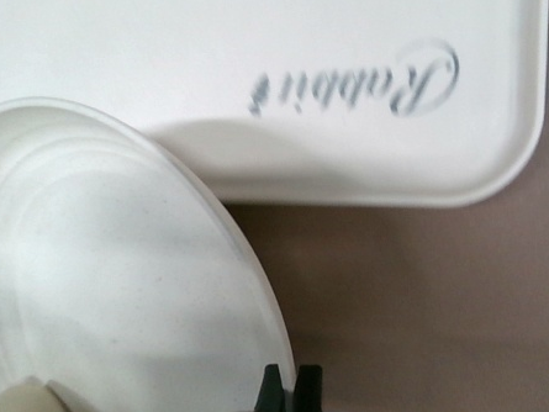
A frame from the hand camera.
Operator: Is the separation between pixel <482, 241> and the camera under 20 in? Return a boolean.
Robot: True
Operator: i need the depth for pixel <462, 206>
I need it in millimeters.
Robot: I'd say 184 mm.
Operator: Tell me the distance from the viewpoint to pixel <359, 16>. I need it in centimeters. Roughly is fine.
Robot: About 19 cm.
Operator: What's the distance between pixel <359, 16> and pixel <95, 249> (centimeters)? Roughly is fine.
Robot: Around 14 cm.
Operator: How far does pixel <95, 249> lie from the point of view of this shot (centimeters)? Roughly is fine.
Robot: 19 cm, roughly.
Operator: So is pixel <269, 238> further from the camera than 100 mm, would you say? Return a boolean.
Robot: True
